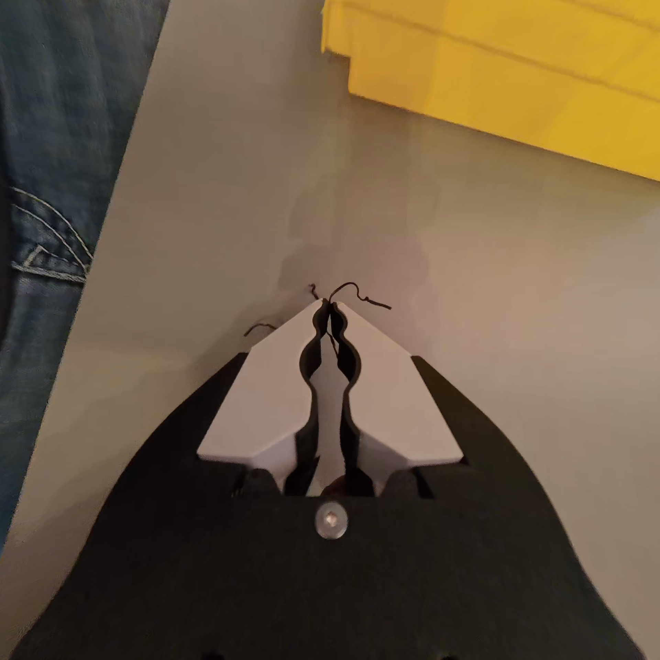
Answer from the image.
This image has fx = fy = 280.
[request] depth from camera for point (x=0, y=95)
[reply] 16.1 centimetres
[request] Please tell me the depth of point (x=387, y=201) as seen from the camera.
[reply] 18.5 centimetres
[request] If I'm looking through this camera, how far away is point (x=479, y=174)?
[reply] 19.3 centimetres
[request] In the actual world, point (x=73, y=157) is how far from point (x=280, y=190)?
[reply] 13.4 centimetres
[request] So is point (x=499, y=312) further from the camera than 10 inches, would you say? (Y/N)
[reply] N
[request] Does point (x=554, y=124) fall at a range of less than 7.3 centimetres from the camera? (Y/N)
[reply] N
